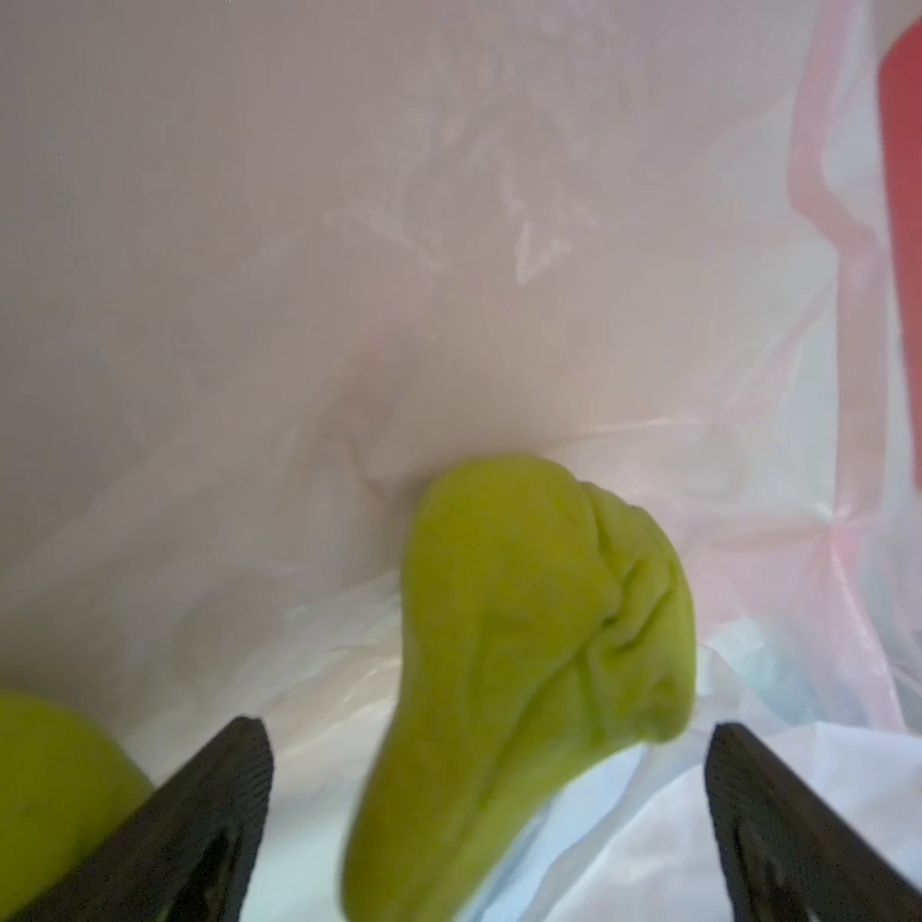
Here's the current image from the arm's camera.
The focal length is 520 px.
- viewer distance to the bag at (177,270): 8.4 cm.
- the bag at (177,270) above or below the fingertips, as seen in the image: Above.
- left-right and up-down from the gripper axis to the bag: Left: 5.1 cm, up: 7.6 cm.
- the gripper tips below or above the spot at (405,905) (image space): Above.
